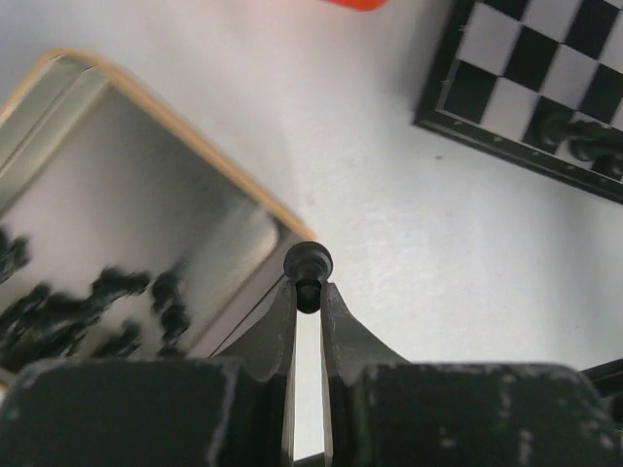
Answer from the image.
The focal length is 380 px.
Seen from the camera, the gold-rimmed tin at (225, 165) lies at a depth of 21 centimeters.
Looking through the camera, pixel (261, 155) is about 26 centimeters away.
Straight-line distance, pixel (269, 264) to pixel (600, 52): 28 centimeters.
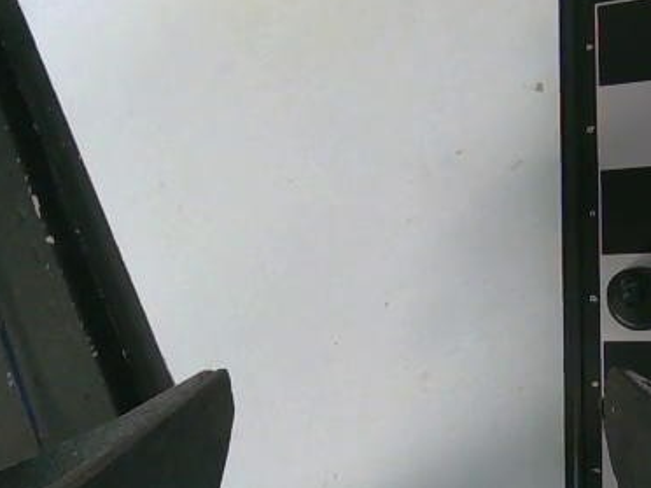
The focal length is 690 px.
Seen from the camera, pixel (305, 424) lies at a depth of 35 centimeters.
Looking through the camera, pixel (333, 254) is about 35 centimeters away.
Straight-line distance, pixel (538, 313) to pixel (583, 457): 7 centimeters.
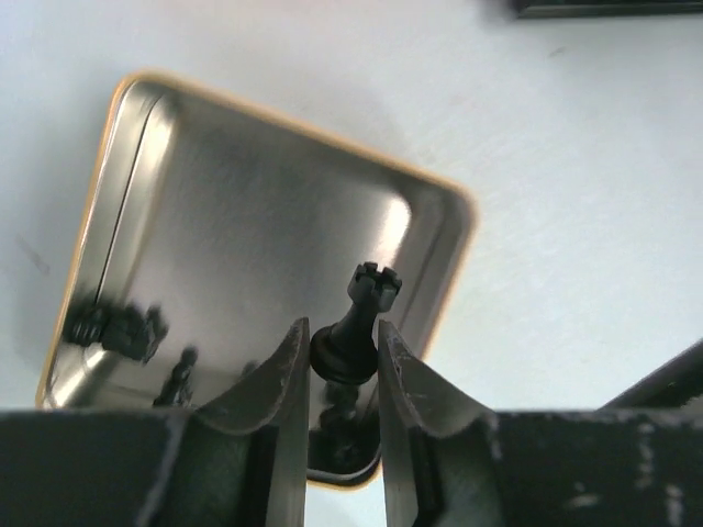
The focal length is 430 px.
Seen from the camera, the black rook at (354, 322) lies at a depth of 14 centimeters.
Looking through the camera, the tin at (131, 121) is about 20 centimeters away.
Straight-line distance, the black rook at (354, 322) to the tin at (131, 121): 15 centimeters.
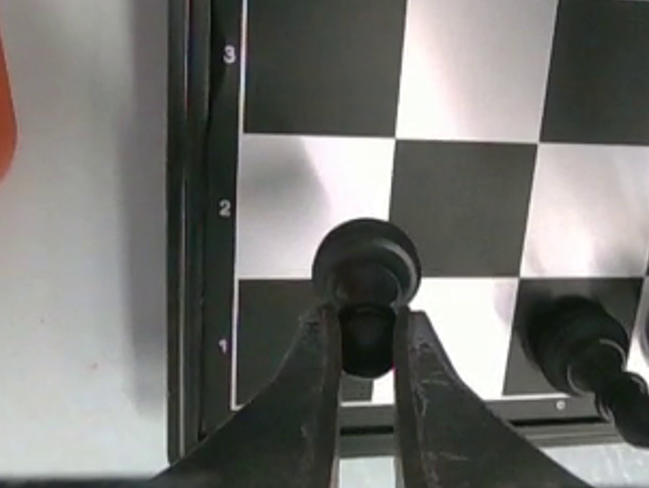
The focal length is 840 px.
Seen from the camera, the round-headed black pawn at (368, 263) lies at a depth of 17 centimeters.
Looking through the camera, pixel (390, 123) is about 19 centimeters away.
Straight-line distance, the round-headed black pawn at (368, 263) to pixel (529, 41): 7 centimeters.
